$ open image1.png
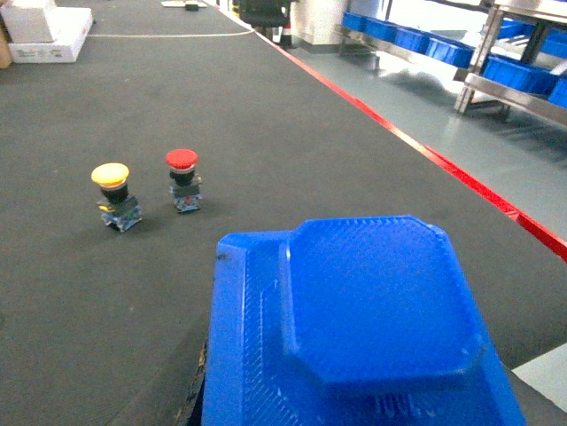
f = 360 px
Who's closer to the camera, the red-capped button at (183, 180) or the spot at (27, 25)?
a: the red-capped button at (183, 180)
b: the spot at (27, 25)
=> a: the red-capped button at (183, 180)
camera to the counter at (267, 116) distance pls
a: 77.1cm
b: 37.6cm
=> a: 77.1cm
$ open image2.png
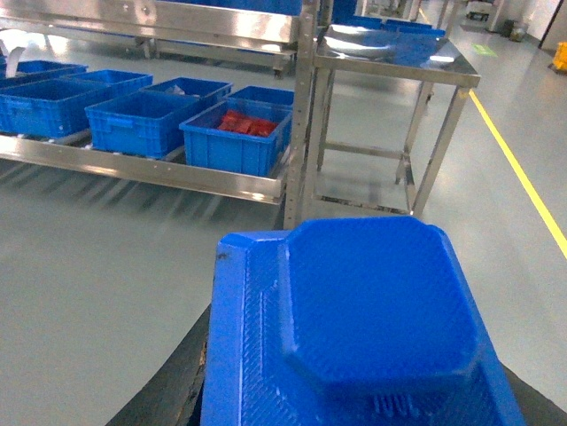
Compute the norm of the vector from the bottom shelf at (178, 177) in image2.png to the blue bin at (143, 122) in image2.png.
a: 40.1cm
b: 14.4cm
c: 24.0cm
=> c: 24.0cm
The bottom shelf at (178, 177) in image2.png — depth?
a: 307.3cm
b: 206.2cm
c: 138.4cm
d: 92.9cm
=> c: 138.4cm
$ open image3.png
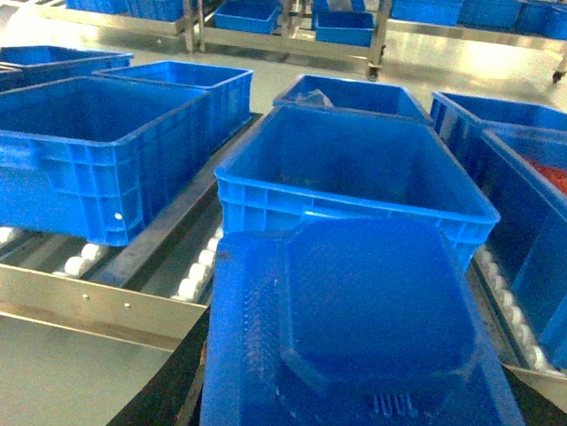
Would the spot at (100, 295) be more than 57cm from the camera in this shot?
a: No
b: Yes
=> a: No
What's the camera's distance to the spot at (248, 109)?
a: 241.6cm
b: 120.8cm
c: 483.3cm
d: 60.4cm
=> b: 120.8cm
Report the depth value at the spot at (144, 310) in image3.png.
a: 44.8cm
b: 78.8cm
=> a: 44.8cm
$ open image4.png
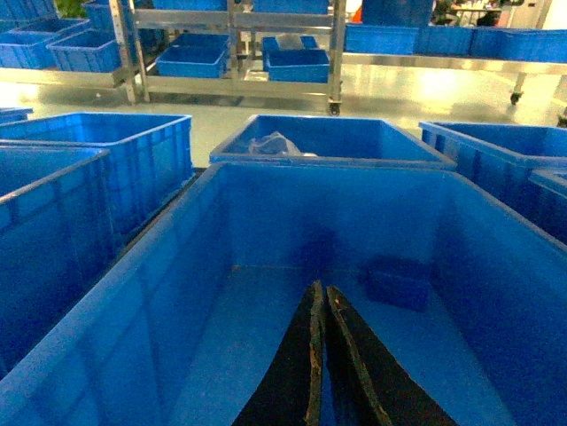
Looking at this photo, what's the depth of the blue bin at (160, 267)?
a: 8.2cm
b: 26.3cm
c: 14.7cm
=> b: 26.3cm
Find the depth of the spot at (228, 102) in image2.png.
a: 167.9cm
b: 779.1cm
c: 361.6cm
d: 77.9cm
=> a: 167.9cm
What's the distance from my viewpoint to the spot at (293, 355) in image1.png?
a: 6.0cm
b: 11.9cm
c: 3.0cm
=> a: 6.0cm
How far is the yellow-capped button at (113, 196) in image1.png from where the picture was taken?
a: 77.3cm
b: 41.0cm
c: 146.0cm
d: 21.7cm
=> b: 41.0cm
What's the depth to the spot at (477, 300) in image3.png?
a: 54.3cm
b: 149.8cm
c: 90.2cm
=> a: 54.3cm
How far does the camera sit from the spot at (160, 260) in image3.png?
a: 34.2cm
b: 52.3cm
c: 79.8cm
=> b: 52.3cm
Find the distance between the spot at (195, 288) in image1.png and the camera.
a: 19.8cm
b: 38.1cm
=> b: 38.1cm
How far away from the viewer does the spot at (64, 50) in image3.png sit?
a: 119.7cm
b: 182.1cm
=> a: 119.7cm
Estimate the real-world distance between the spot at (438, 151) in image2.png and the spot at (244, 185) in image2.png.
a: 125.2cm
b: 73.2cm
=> b: 73.2cm
